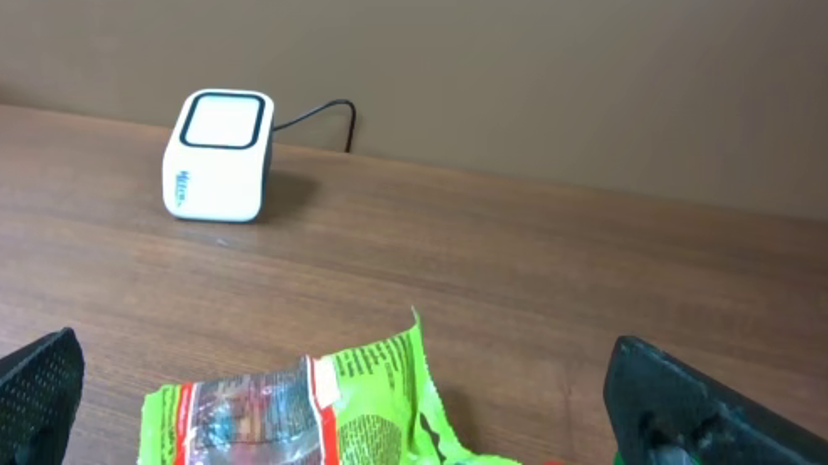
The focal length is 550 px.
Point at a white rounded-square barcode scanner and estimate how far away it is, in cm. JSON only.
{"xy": [217, 156], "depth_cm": 48.2}
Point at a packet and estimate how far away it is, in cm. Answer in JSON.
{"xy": [340, 412], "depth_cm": 26.4}
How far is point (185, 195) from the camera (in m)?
0.486
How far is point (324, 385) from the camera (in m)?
0.279
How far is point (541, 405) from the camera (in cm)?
32.5
